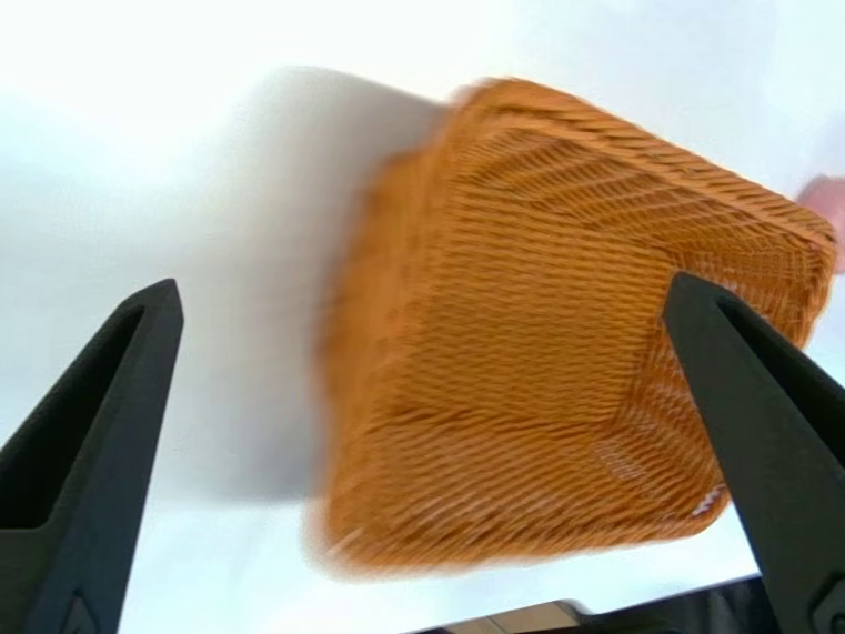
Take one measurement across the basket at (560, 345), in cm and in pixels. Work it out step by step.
Physical size ≈ 19.6 cm
Edge pixels: (447, 568), (650, 133)
Size in pixels = sqrt((650 - 447)^2 + (568 - 133)^2) = 480 px
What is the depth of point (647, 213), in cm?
34.6
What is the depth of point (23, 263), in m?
0.261
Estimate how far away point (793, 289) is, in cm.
39.1
